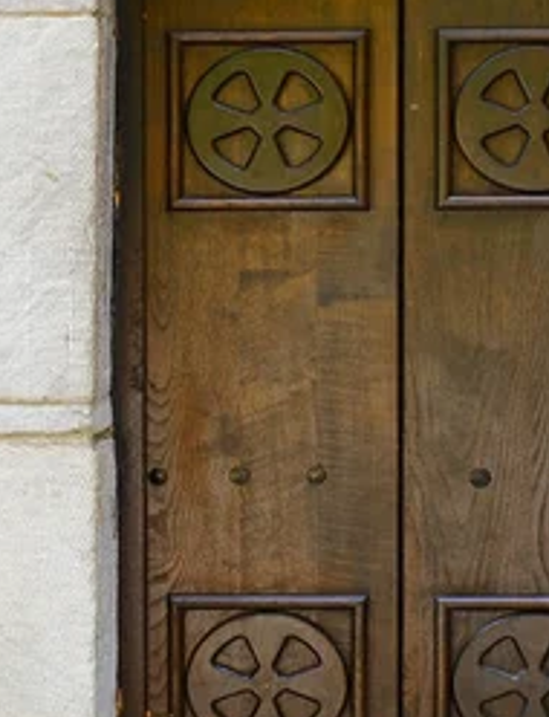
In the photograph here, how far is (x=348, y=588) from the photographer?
10.9 ft

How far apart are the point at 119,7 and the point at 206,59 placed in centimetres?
17

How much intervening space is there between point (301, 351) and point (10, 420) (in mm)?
524

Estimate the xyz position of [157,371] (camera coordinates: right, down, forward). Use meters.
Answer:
(-0.20, 0.02, 3.34)

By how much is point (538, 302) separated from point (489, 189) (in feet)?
0.69

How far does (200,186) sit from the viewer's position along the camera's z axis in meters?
3.33

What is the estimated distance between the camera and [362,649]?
3.31 meters

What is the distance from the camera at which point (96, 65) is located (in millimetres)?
3114

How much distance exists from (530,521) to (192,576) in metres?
0.59

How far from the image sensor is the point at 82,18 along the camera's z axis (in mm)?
3096

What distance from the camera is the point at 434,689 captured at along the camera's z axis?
331 centimetres

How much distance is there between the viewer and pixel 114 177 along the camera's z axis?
3.30 meters

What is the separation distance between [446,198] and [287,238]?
28 centimetres

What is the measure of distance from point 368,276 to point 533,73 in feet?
1.44

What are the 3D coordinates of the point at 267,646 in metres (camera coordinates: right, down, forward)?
(-0.01, 0.49, 3.32)

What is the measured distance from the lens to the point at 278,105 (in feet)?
10.8

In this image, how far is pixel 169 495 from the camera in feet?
11.0

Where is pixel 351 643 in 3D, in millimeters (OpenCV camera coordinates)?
(131, 486, 3314)
